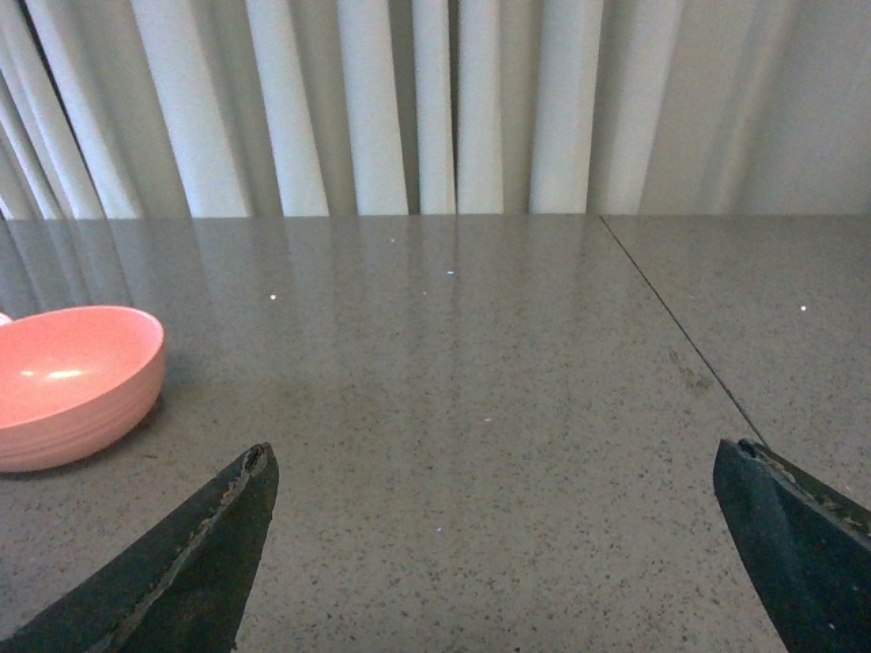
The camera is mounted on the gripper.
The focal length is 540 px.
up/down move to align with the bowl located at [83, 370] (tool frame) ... down: 14.4 centimeters
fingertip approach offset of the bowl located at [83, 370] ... 24.0 centimeters
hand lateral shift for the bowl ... left: 25.9 centimeters
